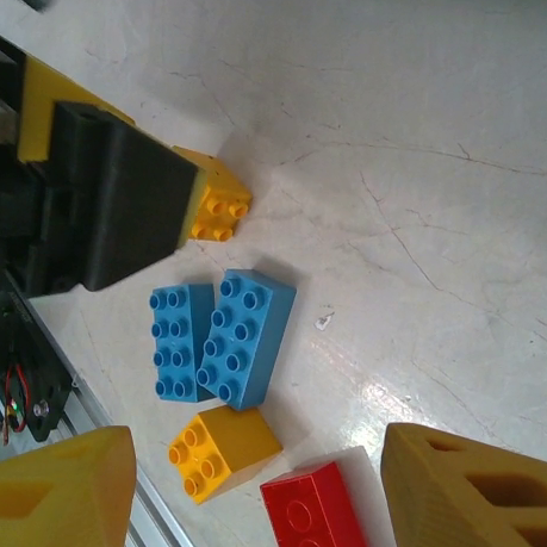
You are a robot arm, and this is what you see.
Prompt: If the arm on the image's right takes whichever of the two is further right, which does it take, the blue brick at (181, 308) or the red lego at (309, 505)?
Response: The red lego.

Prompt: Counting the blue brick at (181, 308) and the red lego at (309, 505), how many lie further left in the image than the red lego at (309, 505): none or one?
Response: One.

